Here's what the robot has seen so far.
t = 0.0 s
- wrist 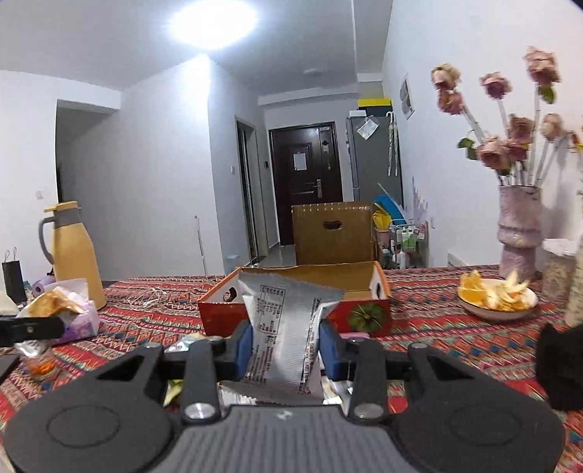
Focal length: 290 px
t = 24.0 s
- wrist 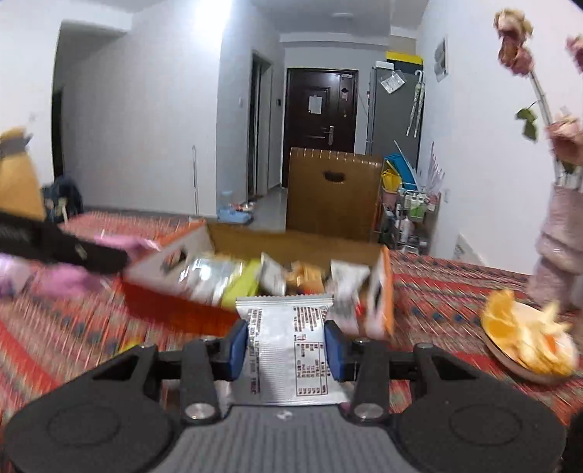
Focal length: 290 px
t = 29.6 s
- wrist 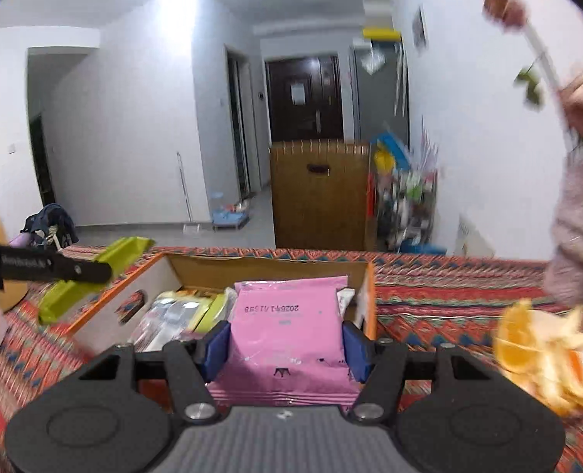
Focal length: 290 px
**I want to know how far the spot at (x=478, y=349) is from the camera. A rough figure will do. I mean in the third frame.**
0.3 metres

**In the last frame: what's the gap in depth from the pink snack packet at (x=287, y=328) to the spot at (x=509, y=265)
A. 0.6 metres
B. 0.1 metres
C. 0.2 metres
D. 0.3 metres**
D.

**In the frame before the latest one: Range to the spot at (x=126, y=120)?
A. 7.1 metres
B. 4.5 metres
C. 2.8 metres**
C.

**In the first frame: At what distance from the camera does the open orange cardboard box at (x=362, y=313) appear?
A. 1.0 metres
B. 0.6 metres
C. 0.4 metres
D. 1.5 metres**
C.

